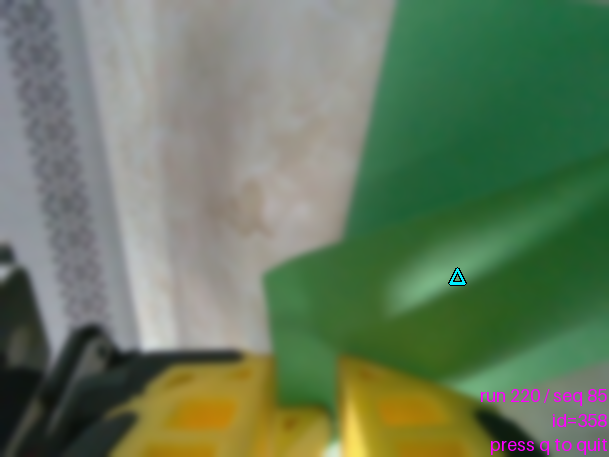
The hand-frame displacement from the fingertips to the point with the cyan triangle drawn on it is 3.0 cm right, 3.2 cm up and 0.5 cm back.
